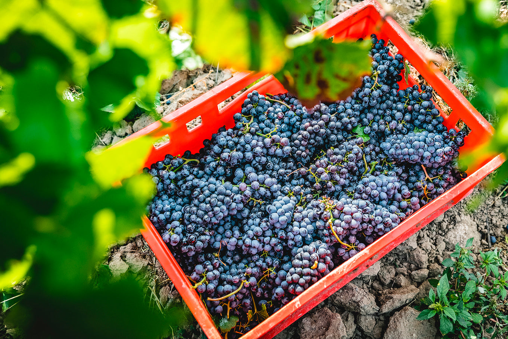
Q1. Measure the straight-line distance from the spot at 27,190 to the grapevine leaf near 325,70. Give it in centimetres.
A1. As the crow flies, the spot at 27,190 to the grapevine leaf near 325,70 is 36.6 cm.

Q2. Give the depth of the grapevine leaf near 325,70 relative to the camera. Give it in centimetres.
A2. The camera is separated from the grapevine leaf near 325,70 by 57.5 cm.

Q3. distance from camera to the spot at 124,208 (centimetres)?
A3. By my estimate, the spot at 124,208 is 50.2 cm from the camera.

